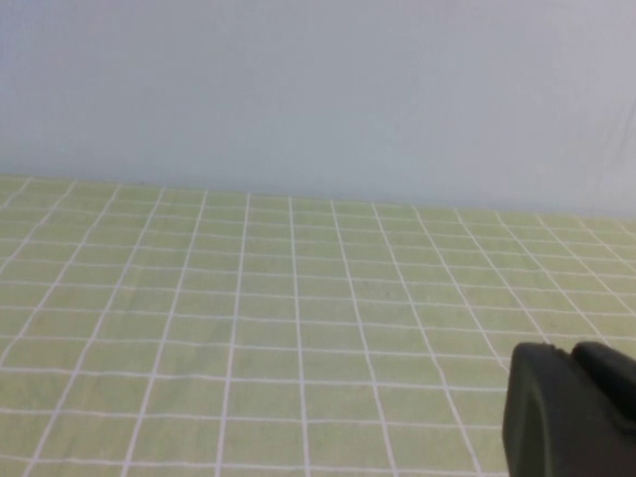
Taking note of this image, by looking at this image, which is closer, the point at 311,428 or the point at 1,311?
the point at 311,428

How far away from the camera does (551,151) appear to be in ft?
2.497

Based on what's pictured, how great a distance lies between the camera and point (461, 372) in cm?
49.9

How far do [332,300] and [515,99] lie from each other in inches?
12.79

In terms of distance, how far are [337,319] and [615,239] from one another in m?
0.382

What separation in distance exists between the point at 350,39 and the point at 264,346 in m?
0.362

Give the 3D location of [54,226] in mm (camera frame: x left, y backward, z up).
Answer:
(276, -696, 12)

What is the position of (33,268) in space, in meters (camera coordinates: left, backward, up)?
(0.259, -0.606, -0.028)

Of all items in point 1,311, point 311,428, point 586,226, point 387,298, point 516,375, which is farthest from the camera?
point 586,226

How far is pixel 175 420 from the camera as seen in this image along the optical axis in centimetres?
42.5

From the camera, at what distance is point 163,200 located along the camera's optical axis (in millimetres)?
782

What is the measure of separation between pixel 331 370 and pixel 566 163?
43.0cm

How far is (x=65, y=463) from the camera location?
1.257ft

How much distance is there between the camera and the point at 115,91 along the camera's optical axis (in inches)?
28.92

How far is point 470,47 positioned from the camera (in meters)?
0.712

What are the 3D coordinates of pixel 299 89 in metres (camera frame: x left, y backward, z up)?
(0.021, -0.732, 0.163)

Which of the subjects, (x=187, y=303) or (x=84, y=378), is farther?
(x=187, y=303)

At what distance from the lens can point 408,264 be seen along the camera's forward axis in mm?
670

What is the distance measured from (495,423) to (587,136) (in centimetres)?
43.0

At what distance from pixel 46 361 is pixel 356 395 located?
0.223 meters

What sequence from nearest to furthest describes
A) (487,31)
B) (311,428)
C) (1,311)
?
(311,428) → (1,311) → (487,31)

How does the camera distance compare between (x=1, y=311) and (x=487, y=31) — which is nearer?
(x=1, y=311)

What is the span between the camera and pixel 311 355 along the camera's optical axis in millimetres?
507
